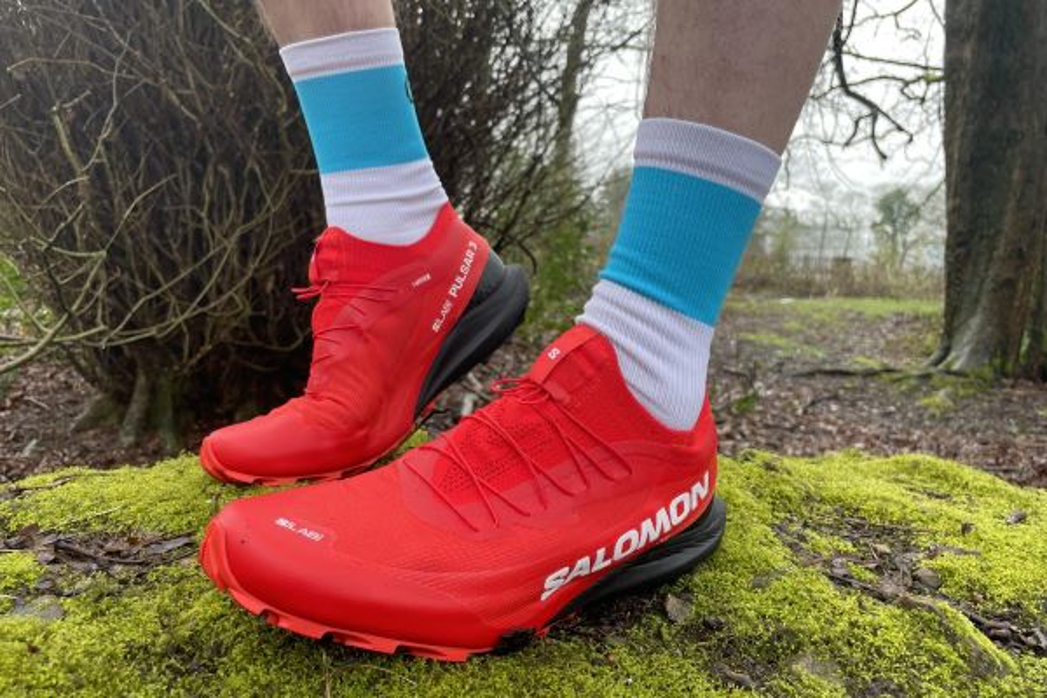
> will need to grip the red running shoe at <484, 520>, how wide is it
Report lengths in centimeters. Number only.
10.9
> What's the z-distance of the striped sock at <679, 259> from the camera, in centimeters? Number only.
57.9
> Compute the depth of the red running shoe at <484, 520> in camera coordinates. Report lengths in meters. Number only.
0.560
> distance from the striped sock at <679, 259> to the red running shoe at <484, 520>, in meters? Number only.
0.163
